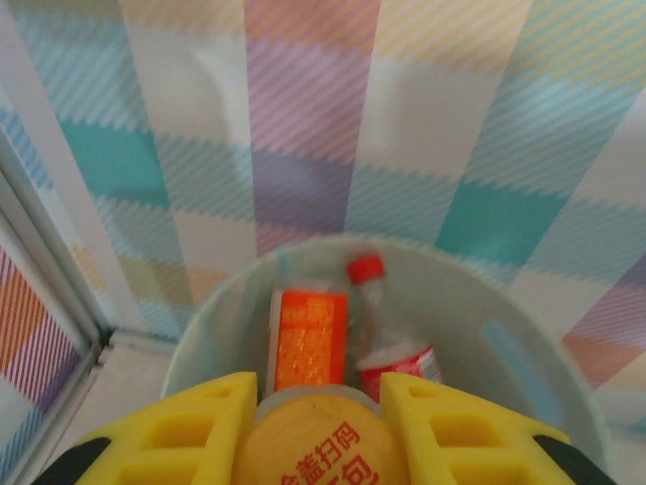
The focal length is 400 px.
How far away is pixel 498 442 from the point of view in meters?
0.06

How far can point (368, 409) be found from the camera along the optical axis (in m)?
0.07

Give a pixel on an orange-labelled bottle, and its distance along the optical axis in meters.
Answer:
[308,338], 0.272 meters

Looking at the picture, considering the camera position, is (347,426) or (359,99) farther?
(359,99)

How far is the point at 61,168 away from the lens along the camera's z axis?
1.259 ft

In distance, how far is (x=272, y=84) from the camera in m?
0.29

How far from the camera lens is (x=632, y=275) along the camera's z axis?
36.1cm

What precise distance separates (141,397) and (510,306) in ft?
1.51

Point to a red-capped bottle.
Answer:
(389,343)

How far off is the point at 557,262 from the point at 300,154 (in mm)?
257

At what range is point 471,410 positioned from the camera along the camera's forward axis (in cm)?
7.0

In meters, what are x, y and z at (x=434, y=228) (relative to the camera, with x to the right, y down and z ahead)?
(0.107, -0.014, 0.362)

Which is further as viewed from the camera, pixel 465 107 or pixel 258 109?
pixel 258 109

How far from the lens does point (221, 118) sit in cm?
31.8

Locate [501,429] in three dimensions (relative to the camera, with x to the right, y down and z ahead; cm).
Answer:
(3.0, 3.0, 6.4)

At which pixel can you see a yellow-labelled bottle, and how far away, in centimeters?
[321,449], 6.8 centimeters

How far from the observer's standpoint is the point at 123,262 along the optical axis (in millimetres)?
477

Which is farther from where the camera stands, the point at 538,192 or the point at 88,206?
the point at 88,206

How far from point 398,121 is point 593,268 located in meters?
0.24

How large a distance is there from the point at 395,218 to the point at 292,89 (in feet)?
0.48
